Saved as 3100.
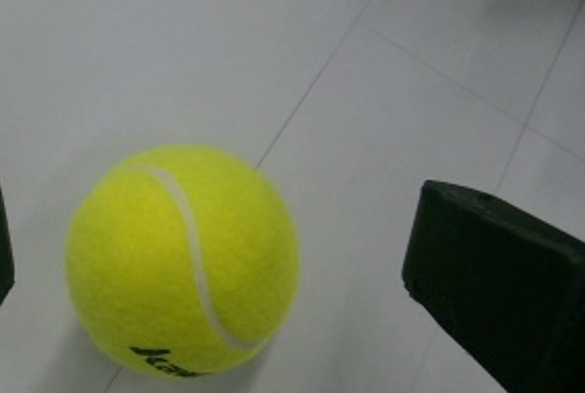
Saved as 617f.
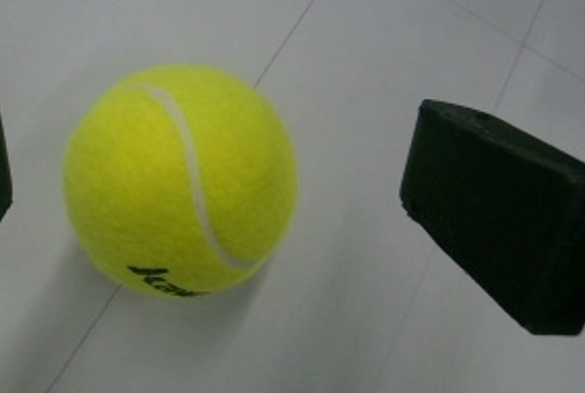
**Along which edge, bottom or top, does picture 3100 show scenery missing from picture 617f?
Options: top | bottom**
top

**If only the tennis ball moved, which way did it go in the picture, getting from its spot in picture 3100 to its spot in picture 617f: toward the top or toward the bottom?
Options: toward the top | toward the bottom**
toward the top

